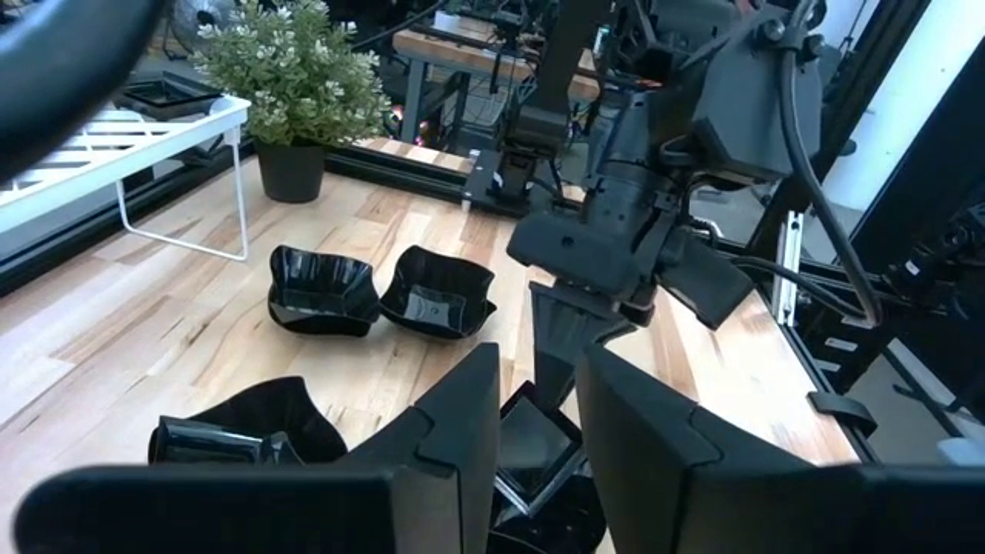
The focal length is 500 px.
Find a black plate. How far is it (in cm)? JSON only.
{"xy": [436, 302], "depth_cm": 45.7}
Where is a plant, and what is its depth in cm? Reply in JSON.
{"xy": [279, 59], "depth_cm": 46.5}
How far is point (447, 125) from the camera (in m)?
2.460
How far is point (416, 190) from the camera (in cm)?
67.3
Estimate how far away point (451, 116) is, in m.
2.615
